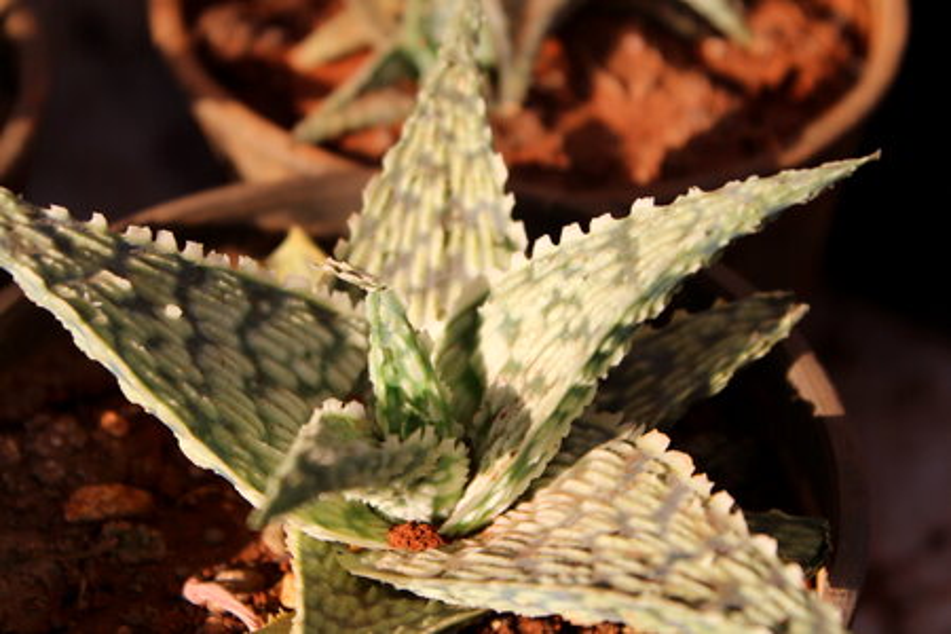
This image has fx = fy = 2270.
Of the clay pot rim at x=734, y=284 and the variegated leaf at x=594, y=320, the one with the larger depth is the clay pot rim.
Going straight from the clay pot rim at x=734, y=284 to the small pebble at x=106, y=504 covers 9.8cm.
